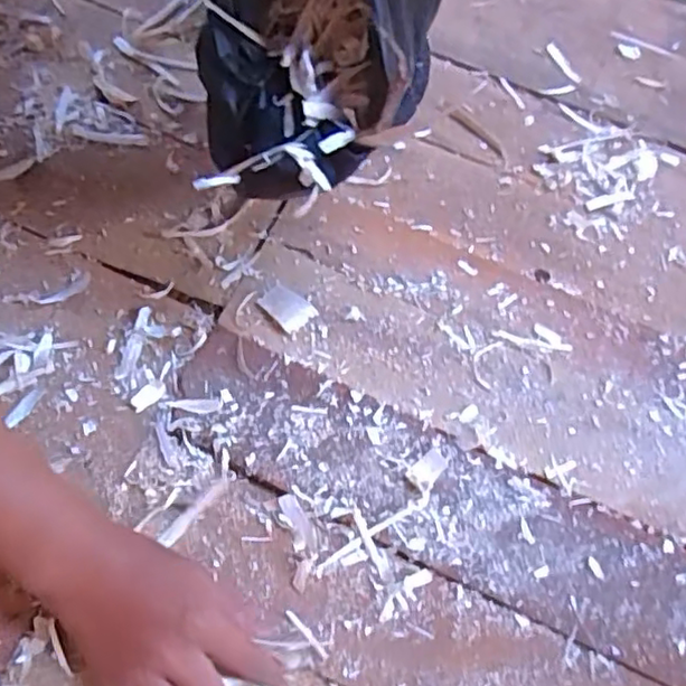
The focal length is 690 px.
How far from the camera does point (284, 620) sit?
419mm

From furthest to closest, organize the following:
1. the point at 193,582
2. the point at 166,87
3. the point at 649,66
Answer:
the point at 649,66 → the point at 166,87 → the point at 193,582

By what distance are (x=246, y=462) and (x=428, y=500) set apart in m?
0.122

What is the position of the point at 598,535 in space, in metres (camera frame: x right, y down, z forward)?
(0.164, 0.127, 0.462)

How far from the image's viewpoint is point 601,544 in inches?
18.10

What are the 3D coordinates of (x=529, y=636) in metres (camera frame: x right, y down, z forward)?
(0.114, 0.184, 0.434)

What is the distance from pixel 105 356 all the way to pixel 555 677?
0.359 meters

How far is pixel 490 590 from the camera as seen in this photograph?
0.441 meters

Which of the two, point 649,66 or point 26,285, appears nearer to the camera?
point 26,285

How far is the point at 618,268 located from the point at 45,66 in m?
0.489

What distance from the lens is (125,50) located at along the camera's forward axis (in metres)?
0.585

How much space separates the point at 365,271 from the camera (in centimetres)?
52.5

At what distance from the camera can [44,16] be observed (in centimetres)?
58.7

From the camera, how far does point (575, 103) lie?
0.612 metres

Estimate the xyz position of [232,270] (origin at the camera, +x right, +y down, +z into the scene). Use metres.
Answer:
(-0.084, -0.053, 0.514)

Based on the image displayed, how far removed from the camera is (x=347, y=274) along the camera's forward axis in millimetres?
523

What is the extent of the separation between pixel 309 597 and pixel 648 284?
34.6cm

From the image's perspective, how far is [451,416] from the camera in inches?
19.12

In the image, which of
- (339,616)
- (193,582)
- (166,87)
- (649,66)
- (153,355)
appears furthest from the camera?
(649,66)

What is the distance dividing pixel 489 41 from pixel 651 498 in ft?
1.321

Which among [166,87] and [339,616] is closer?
[339,616]

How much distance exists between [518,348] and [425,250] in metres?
0.103

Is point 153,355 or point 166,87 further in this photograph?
point 166,87
